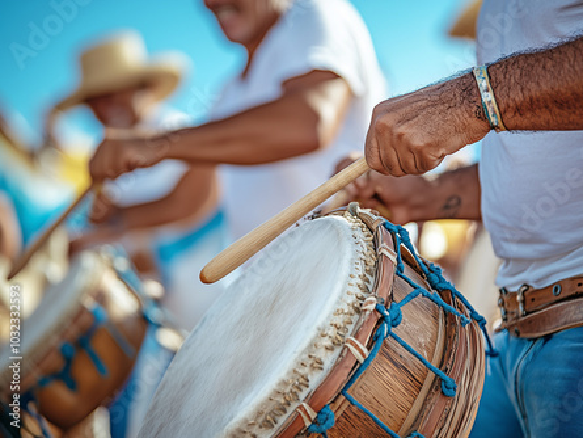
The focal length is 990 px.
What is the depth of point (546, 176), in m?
1.06
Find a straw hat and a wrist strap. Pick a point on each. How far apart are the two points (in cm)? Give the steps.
Straw hat: at (123, 70), depth ~ 247.6 cm
Wrist strap: at (488, 99), depth ~ 96.1 cm
Gap across the image ~ 70.9 cm
Depth gap = 247.6 - 96.1 = 151.5 cm
Distance = sqrt(gap across the image**2 + depth gap**2) = sqrt(70.9**2 + 151.5**2) = 167.3 cm
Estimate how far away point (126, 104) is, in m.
2.43
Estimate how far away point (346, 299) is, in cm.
97.7
